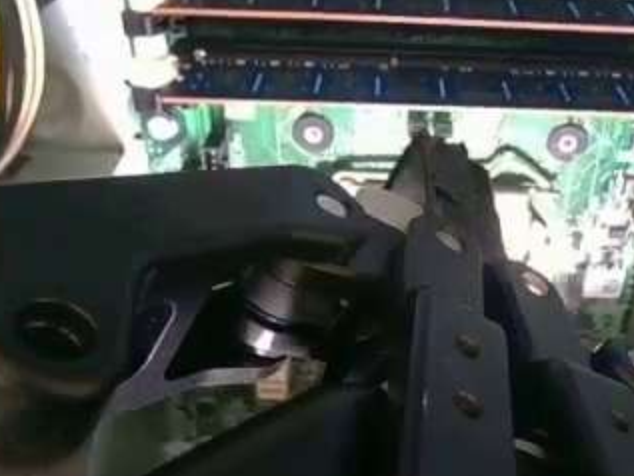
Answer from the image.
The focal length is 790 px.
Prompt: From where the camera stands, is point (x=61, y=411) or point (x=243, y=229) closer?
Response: point (x=61, y=411)

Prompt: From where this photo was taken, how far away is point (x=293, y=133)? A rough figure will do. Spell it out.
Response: twenty-three centimetres

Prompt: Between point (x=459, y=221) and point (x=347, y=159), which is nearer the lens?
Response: point (x=459, y=221)

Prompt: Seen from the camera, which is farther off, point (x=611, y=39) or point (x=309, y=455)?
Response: point (x=611, y=39)

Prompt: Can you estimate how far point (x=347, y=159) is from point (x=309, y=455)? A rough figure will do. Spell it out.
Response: seventeen centimetres

